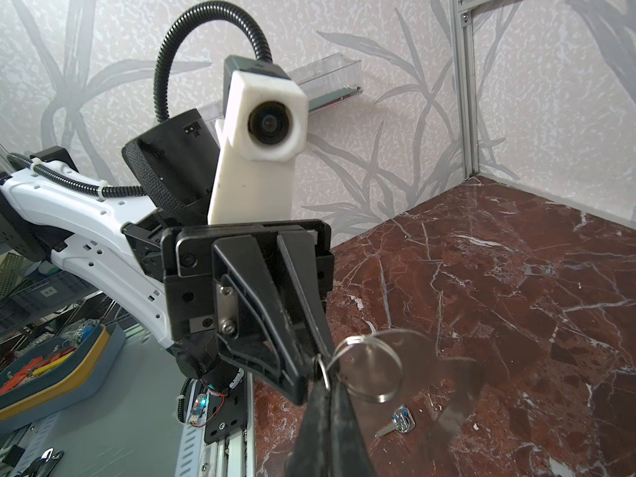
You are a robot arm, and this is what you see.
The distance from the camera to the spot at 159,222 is 250 mm.
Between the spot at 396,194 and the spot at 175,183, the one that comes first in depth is the spot at 175,183.
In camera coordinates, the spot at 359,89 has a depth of 557 mm.
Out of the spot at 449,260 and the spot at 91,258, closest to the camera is the spot at 91,258.
